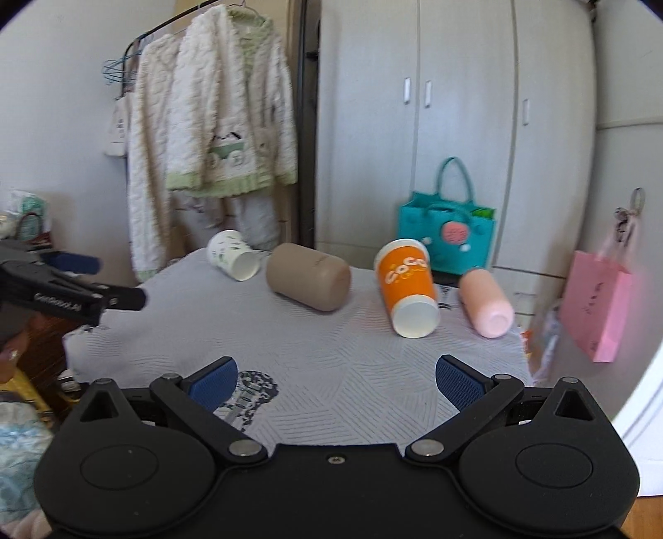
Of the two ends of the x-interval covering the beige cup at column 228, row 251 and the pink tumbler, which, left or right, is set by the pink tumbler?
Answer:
right
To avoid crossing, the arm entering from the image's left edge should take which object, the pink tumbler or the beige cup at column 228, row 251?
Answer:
the beige cup
